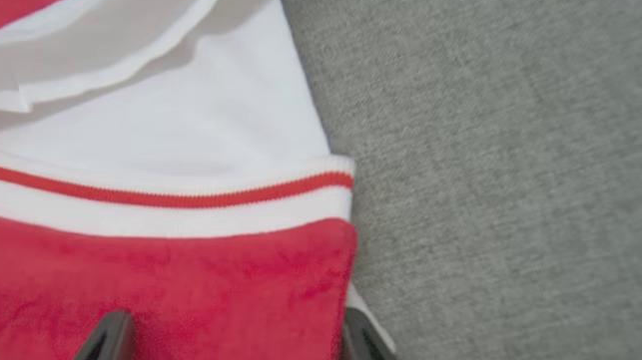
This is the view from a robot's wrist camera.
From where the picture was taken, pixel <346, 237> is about 4.0 inches away.
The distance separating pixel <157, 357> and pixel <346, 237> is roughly 1.9 inches.
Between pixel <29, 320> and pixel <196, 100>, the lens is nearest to pixel <29, 320>.
